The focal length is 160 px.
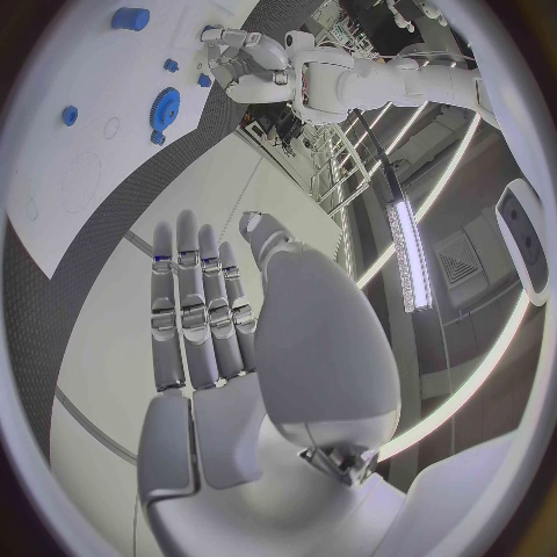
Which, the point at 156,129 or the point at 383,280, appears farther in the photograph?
the point at 383,280

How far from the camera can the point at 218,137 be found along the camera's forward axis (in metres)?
0.48

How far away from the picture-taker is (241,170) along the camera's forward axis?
1.06m

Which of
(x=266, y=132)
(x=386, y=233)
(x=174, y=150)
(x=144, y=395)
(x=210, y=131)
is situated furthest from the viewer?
(x=386, y=233)

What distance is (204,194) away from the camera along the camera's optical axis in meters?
0.93

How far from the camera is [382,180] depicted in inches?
84.45

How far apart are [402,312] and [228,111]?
2.35m

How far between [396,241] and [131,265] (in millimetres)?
1285

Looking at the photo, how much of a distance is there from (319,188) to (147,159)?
2.78 meters

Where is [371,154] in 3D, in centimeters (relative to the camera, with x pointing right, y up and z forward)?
(191.3, 192.0, 233.3)

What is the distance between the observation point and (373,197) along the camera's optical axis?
227.3 cm

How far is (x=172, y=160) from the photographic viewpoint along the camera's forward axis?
11.49 inches

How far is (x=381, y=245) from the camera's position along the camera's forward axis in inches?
79.37

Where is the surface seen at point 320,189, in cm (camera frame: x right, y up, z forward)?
(83.9, 125.1, 253.0)

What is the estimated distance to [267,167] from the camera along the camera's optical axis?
1081 millimetres

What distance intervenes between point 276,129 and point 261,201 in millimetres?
900

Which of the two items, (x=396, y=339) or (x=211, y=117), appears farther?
(x=396, y=339)

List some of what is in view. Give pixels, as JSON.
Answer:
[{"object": "gear", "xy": [166, 107]}]
